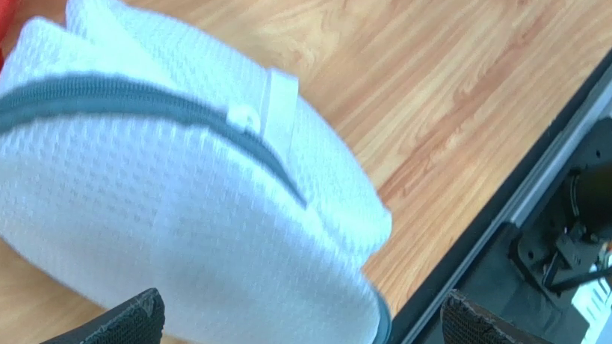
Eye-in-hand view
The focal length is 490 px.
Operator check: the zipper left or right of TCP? Left.
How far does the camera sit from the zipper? Around 13.3 cm.
